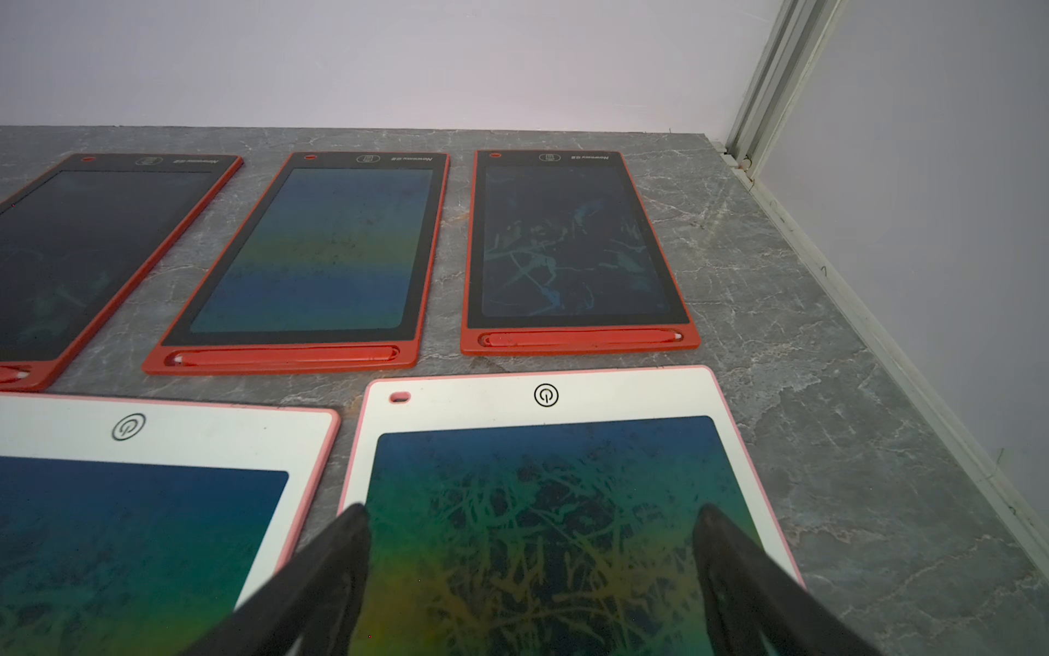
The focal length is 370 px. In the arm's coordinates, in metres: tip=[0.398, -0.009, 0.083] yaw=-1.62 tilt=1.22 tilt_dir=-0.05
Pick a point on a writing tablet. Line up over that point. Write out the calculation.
Writing tablet: pixel (311, 294)
Spot straight below the gripper: (526, 584)
Gap right in the picture ≈ -0.139 m
Gap up in the picture ≈ 0.143 m
Picture right, in the arm's axes = (cos(yaw), sin(yaw)) = (cos(-1.62), sin(-1.62)) = (-0.049, -0.999)
Picture up, in the arm's axes = (-sin(yaw), cos(yaw)) = (0.999, -0.049)
Move = gap right · picture right + gap up · picture up = -0.139 · (-0.049, -0.999) + 0.143 · (0.999, -0.049) = (0.150, 0.132) m
Target = tip + move = (0.398, -0.009) + (0.150, 0.132) = (0.548, 0.123) m
Length of the move = √(0.150² + 0.132²) = 0.200 m
Lined up to begin with (within 0.02 m)? 0.200 ≥ 0.02, so no
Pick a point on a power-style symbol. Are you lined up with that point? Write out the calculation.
Power-style symbol: pixel (544, 394)
Spot straight below the gripper: (526, 584)
Gap right in the picture ≈ 0.009 m
Gap up in the picture ≈ 0.080 m
Picture right, in the arm's axes = (cos(yaw), sin(yaw)) = (cos(-1.62), sin(-1.62)) = (-0.049, -0.999)
Picture up, in the arm's axes = (-sin(yaw), cos(yaw)) = (0.999, -0.049)
Move = gap right · picture right + gap up · picture up = 0.009 · (-0.049, -0.999) + 0.080 · (0.999, -0.049) = (0.079, -0.013) m
Target = tip + move = (0.398, -0.009) + (0.079, -0.013) = (0.477, -0.022) m
Length of the move = √(0.079² + (-0.013)²) = 0.080 m
Lined up (within 0.02 m)? 0.080 ≥ 0.02, so no
